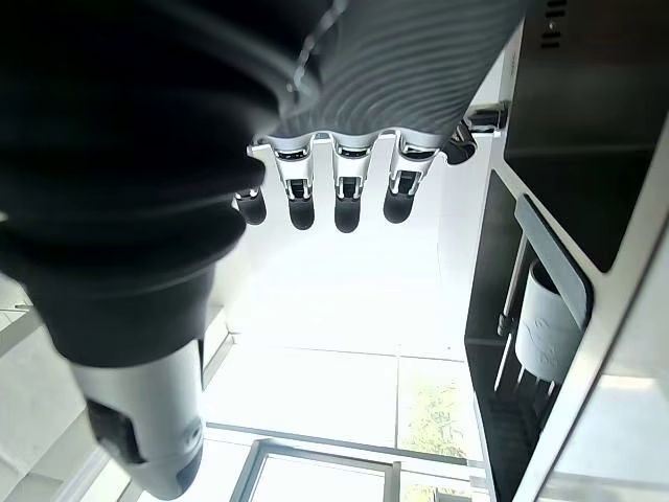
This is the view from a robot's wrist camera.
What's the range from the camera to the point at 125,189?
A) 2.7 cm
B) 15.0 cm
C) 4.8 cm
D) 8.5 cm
C)
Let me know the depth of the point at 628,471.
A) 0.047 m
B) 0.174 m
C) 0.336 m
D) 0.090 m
B)
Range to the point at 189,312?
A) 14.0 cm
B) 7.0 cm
B)
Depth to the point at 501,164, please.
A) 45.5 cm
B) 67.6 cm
A)
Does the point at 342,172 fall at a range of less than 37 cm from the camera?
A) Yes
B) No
A)
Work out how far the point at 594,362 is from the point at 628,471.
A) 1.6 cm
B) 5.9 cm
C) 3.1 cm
B)
